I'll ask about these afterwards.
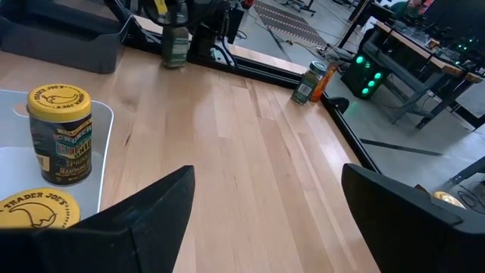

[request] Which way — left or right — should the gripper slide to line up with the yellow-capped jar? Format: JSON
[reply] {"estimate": "left"}
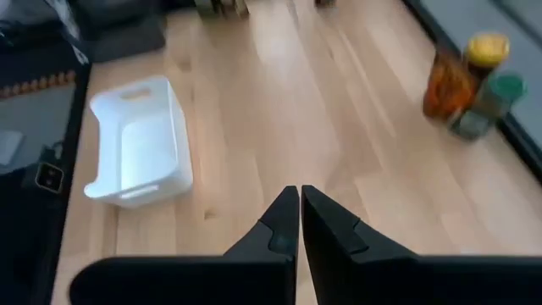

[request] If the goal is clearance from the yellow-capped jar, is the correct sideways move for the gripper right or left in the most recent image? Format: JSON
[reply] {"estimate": "left"}
